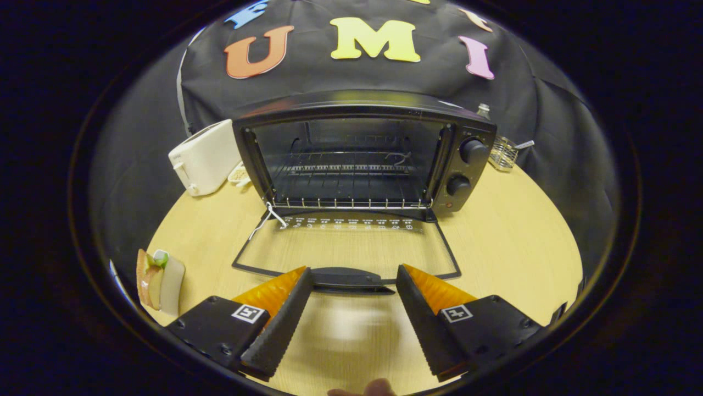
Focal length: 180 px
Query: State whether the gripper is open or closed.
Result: The gripper is open, with a wide gap between its two fingers.
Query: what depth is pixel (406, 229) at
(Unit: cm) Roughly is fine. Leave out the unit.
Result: 28
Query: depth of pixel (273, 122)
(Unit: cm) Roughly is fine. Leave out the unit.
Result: 16
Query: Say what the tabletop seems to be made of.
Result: The tabletop seems to be made of light-coloured wood.
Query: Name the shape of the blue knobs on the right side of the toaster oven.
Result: The knobs are black, and they're round.
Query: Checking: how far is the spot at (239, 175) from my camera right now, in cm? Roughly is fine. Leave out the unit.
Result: 38
